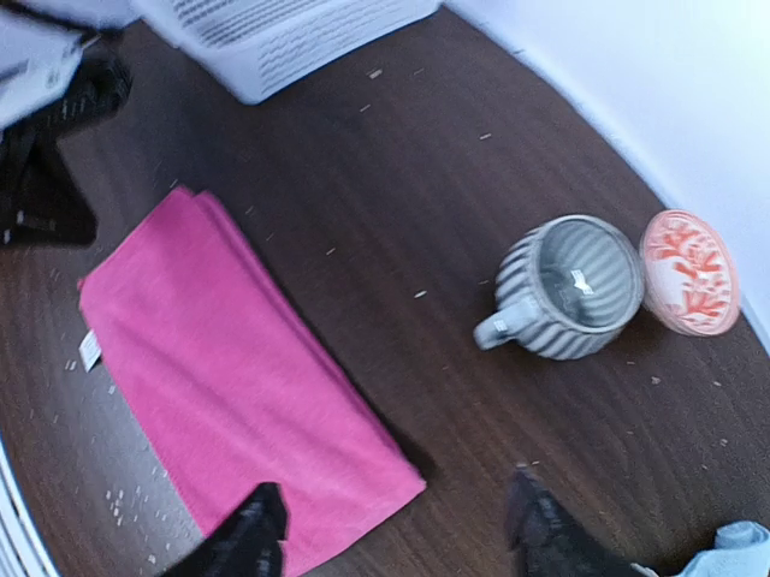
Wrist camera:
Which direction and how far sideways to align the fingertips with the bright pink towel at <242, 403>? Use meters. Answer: left 0.107 meters
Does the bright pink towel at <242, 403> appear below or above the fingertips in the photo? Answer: above
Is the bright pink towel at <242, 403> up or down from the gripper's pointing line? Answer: down
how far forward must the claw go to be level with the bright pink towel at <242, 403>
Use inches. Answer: approx. 5.8 inches
